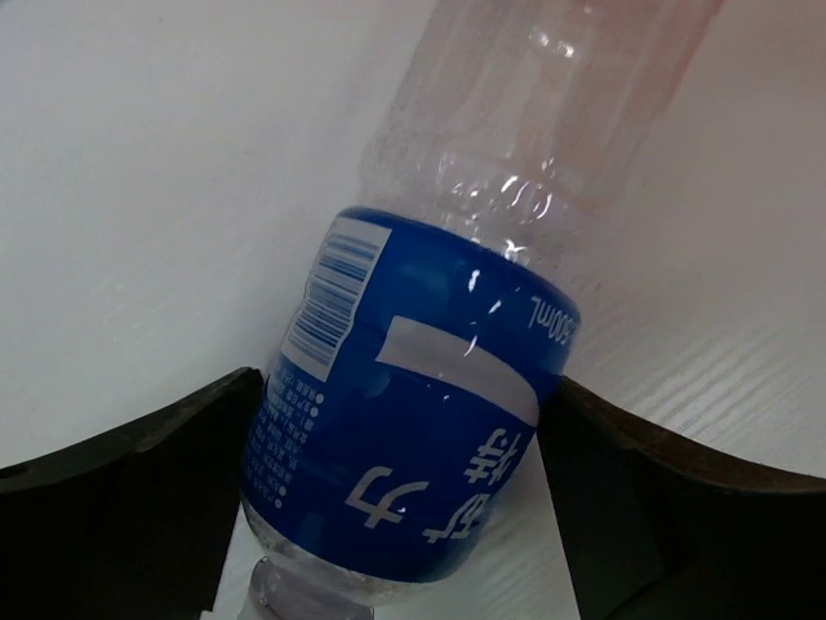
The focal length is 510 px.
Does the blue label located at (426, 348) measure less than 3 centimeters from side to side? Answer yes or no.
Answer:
No
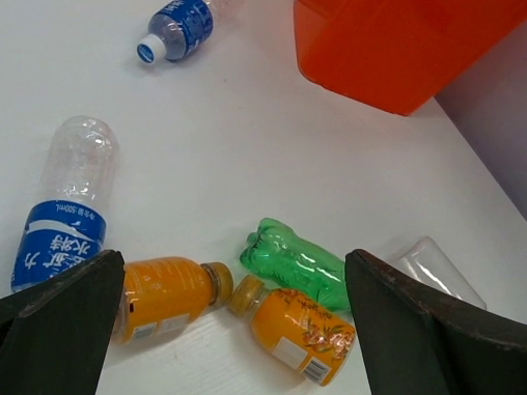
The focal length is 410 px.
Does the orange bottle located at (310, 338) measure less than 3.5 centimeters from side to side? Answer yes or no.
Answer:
No
